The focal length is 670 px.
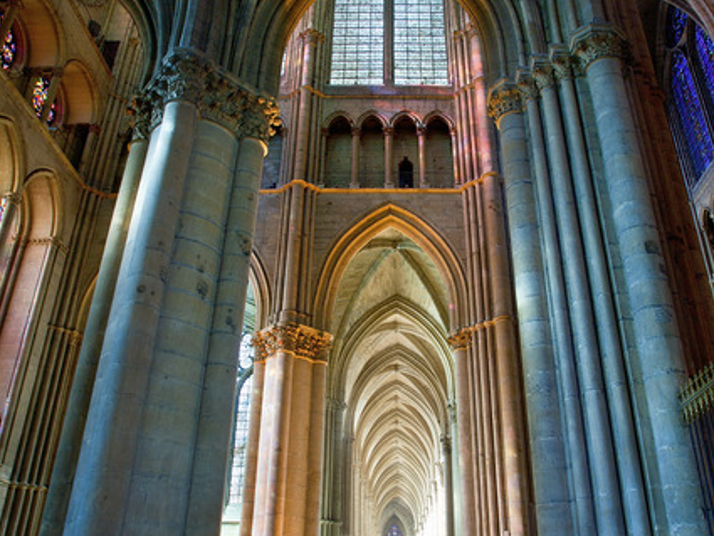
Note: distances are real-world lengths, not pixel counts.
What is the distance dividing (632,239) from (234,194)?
4.62 metres

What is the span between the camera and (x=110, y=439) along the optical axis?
6.19 meters

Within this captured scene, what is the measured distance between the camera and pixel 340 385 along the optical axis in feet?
71.9

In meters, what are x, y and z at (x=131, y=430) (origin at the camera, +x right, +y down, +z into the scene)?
(-2.09, 1.53, 6.31)

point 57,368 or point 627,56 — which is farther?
point 57,368

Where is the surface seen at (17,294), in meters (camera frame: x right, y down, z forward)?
(-8.24, 0.69, 16.88)

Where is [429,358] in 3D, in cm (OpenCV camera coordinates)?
(298, 371, 2691)

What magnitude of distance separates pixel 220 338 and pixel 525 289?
11.5ft

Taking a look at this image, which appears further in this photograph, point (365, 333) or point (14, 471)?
point (365, 333)

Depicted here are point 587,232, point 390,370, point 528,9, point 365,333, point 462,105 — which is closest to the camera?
point 587,232

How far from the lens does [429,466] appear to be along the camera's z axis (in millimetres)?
40419

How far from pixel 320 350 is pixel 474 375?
384 cm

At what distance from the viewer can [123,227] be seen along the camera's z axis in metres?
8.40

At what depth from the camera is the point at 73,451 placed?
23.0 ft

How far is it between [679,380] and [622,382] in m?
0.53

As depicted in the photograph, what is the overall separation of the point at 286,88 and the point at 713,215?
13751 mm

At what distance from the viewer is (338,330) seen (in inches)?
867

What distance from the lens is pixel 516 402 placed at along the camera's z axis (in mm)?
13685

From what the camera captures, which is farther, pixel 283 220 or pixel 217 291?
pixel 283 220

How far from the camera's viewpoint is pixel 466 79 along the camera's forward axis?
1923 centimetres

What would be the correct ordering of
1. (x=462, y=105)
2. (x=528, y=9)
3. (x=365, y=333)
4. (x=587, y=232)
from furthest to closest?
(x=365, y=333) → (x=462, y=105) → (x=528, y=9) → (x=587, y=232)

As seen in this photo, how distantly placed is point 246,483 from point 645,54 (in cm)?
1169

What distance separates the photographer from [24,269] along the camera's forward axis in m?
17.2
